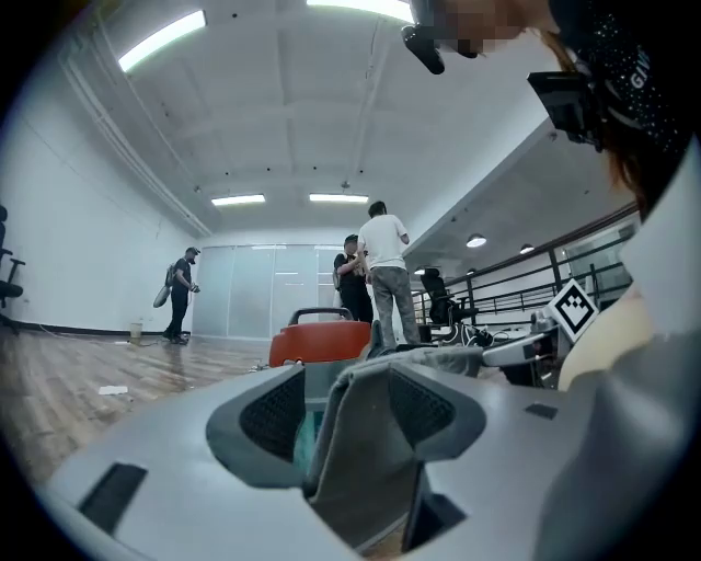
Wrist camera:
Give an estimate of the distance between the spot at pixel x=255, y=306 and the spot at pixel x=423, y=168. Give it in m.
Answer:
5.12 m
Does the spot at pixel x=423, y=168 lie beyond 7 m of the camera? True or false?
Answer:
False
distance camera the spot at pixel x=402, y=130
Give it in m.
Answer:
2.53 m
